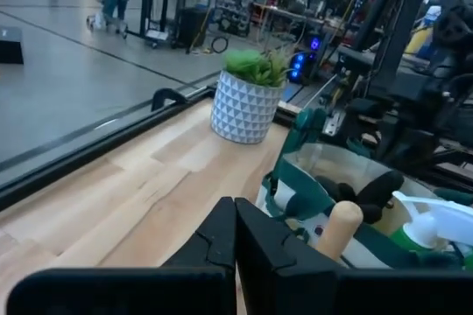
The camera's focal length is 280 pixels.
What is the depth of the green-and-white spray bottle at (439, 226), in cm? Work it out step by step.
Actual size ≈ 3.9 cm
Endpoints: (433, 249), (448, 201)
Apparent size = √((448 - 433)² + (249 - 201)²) = 50 px
Depth = focal length · actual size / apparent size = 280 · 3.9 / 50 = 21.8 cm
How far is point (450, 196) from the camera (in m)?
0.28
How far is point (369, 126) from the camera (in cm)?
47.4
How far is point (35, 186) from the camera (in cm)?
35.7
